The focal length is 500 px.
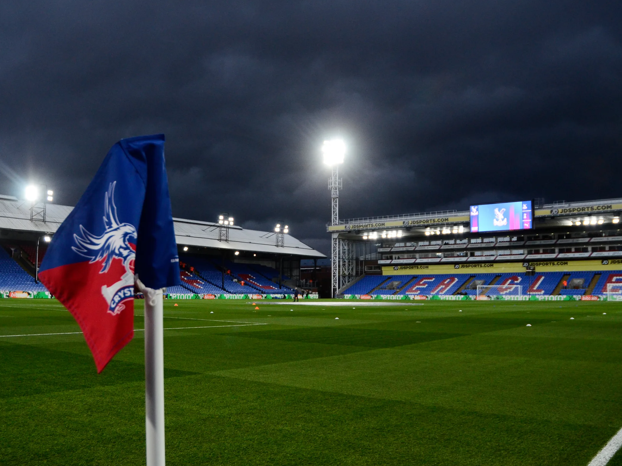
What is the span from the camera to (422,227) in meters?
69.5

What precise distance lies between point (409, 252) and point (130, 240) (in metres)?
78.5

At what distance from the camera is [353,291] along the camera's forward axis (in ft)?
244

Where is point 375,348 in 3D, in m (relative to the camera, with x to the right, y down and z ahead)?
(1.49, 2.68, 11.72)

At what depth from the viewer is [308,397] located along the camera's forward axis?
643 cm

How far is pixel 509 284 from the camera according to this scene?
214ft

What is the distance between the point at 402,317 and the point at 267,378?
17.2 metres

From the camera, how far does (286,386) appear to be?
7.05 metres

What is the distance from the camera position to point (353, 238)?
77.2m

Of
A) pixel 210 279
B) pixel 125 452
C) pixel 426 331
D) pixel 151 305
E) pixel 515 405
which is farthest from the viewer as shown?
pixel 210 279

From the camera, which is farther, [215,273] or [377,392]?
[215,273]

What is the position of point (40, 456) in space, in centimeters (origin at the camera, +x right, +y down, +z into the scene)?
(-220, 182, 401)

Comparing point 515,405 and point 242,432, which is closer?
point 242,432

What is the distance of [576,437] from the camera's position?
4877 millimetres

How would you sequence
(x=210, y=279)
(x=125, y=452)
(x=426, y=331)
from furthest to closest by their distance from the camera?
(x=210, y=279)
(x=426, y=331)
(x=125, y=452)

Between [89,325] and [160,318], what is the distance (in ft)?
1.00

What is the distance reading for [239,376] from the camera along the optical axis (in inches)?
306

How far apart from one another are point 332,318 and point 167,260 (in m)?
20.9

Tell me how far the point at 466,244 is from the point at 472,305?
35.3m

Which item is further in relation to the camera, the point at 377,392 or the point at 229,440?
the point at 377,392

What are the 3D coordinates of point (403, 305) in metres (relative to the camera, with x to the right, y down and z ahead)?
(7.09, 5.57, 38.93)

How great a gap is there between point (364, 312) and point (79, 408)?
76.5 feet

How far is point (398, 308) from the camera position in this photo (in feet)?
112
